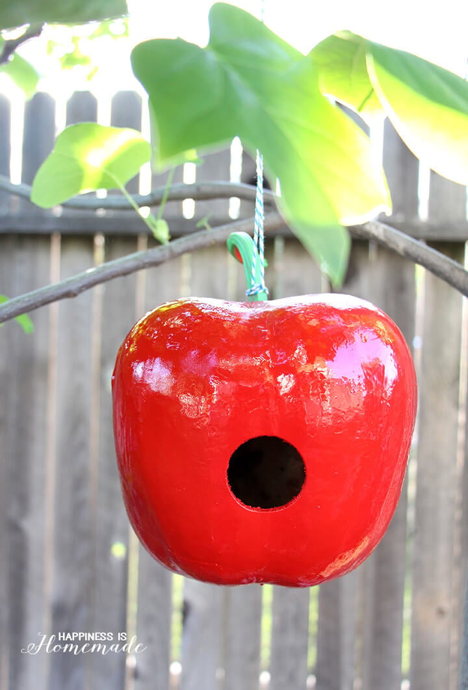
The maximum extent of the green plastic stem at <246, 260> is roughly 4 centimetres.
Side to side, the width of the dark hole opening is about 4 centimetres.
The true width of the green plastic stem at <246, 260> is 1 centimetre.
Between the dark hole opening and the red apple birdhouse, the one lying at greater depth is the dark hole opening.
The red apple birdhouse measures 15 centimetres across.
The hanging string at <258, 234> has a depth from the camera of 52 centimetres.
